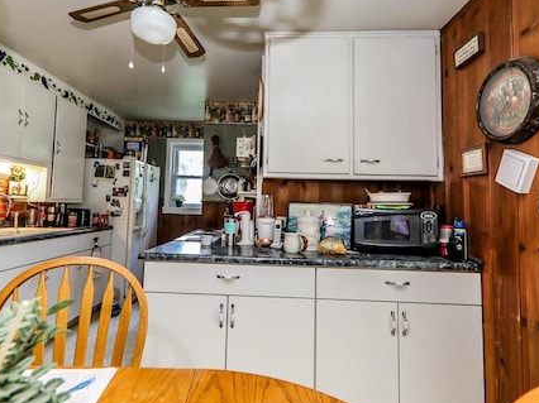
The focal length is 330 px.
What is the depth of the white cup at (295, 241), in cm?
200.0
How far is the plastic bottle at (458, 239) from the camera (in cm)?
186.1
